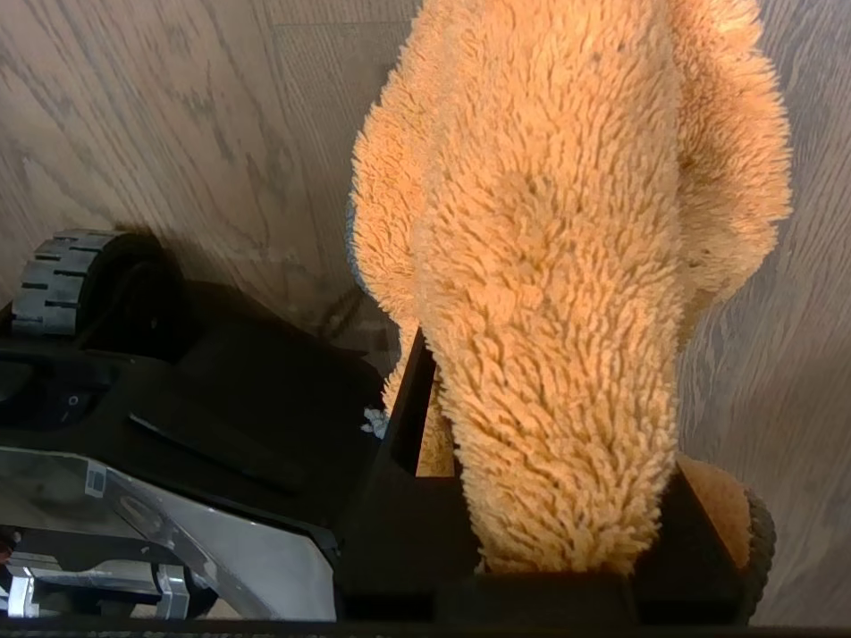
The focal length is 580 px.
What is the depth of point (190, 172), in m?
0.465
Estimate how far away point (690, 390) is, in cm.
57.7
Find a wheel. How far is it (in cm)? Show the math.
Location: (77, 265)
Edge pixels: (48, 241), (103, 309)
Size in pixels = sqrt((103 - 48)**2 + (309 - 241)**2) = 87 px
True size ~ 6.7 cm
Depth = focal length * true size / size in pixels = 580 * 6.7 / 87 = 44.7 cm
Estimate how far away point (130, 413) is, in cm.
34.3
